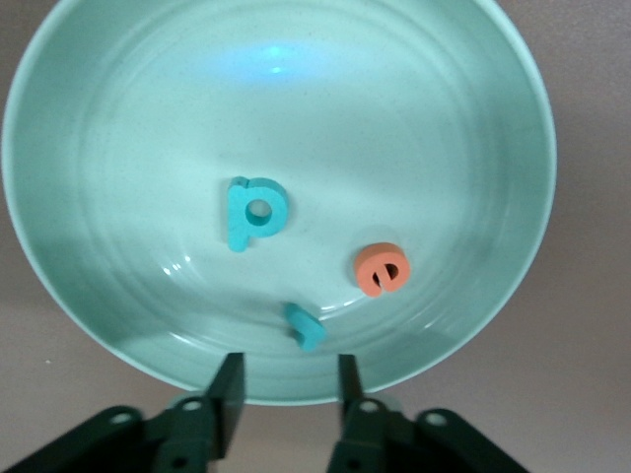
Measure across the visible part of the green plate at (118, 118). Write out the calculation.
Real size ≈ 19.4 cm
Edges: (7, 202), (551, 202)
Size in the image = 551 − 7 = 544 px
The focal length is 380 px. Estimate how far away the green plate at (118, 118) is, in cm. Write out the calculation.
Distance = focal length × real size ÷ size in the image = 380 × 19.4 ÷ 544 = 13.6 cm
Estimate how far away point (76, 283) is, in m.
0.157
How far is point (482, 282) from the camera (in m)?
0.173
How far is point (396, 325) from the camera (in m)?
0.194
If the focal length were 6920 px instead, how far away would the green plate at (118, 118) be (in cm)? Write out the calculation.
Distance = focal length × real size ÷ size in the image = 6920 × 19.4 ÷ 544 = 246.8 cm
